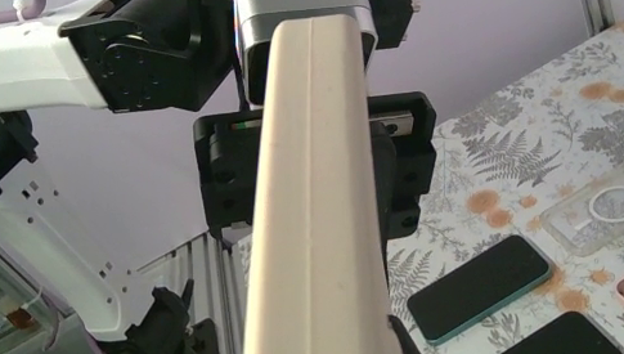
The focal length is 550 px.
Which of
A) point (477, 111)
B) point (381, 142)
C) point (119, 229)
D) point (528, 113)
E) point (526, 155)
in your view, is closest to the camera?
point (381, 142)

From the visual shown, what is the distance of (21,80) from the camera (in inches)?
13.79

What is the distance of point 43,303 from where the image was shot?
35.81 inches

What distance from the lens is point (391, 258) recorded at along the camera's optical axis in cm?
68.2

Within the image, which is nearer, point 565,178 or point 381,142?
point 381,142

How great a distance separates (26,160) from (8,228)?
6.0 cm

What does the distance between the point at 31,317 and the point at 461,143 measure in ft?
2.49

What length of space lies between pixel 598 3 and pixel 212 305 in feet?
2.48

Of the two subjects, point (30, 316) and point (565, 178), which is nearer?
point (565, 178)

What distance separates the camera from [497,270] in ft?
1.91

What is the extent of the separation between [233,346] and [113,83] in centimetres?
46.5

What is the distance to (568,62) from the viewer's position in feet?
2.69

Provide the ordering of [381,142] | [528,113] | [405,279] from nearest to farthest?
[381,142]
[405,279]
[528,113]

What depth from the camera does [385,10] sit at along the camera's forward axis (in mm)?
183

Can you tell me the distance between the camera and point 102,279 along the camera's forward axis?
21.08 inches

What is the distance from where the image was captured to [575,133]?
0.70 m

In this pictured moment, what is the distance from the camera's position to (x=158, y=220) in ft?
2.96

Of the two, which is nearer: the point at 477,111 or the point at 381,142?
the point at 381,142

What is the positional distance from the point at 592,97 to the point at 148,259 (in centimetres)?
72.5

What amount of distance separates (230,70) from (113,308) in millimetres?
336

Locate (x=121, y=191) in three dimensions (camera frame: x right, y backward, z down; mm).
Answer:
(-294, -864, 21)

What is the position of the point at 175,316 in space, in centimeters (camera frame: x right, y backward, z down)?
(-14.6, -60.4, 14.9)

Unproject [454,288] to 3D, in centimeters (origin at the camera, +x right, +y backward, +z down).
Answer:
(15.3, -59.0, 11.9)
